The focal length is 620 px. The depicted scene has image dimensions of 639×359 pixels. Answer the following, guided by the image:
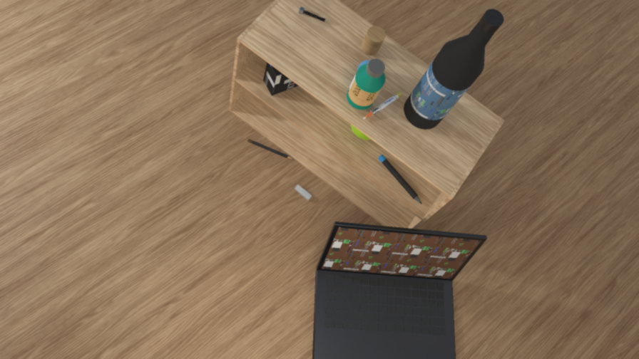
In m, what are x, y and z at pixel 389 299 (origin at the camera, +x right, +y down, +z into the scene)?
(0.151, 0.258, 1.321)

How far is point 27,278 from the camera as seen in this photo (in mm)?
1209

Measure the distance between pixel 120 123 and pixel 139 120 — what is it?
0.137 ft

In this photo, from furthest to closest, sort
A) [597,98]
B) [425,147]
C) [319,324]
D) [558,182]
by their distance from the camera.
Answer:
1. [597,98]
2. [558,182]
3. [319,324]
4. [425,147]

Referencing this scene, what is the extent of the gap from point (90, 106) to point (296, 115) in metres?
0.47

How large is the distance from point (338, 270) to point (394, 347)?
0.20 m

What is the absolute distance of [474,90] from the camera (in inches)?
61.92

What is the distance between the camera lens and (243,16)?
1.52 m

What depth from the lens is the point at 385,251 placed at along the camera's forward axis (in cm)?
125.2

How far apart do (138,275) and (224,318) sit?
19.5cm

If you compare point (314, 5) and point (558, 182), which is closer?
point (314, 5)

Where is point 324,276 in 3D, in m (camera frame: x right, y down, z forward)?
(0.010, 0.207, 1.312)

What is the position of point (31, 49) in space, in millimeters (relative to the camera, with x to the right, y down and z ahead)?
(-645, -292, 1381)

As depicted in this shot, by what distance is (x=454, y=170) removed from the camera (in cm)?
113.8

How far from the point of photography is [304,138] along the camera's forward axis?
4.675 ft

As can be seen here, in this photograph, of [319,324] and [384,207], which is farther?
[384,207]

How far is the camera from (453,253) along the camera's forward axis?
49.75 inches

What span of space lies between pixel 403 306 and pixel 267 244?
1.050ft

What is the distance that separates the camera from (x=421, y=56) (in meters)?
1.58

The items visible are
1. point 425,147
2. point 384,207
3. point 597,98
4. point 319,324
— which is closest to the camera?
point 425,147

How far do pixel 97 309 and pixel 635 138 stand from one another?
1.38 metres

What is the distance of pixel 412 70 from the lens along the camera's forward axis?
1.20 metres
